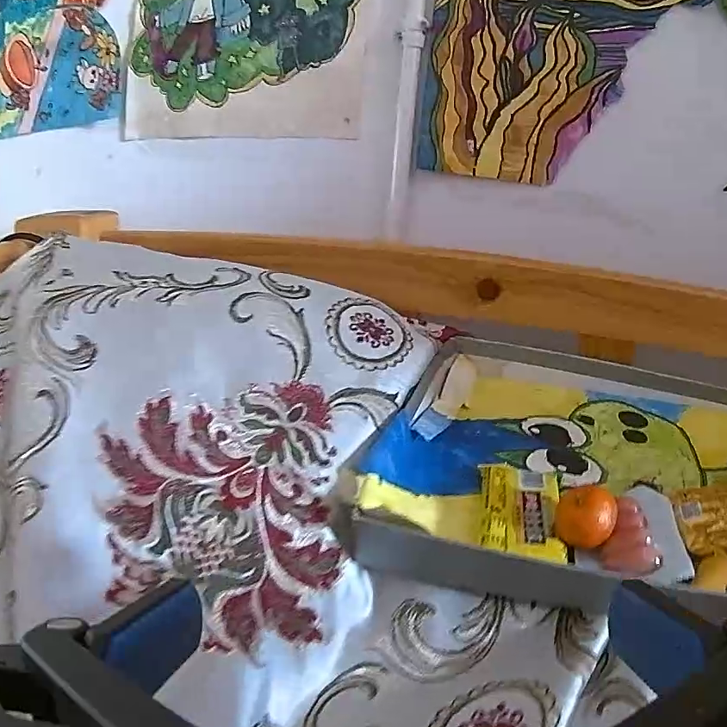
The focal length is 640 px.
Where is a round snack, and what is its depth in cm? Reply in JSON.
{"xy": [584, 518], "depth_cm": 34.3}
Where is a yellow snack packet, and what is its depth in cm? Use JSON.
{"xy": [518, 499], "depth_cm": 38.7}
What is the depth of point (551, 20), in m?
0.472
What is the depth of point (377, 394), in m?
0.418
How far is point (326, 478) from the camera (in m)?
0.367
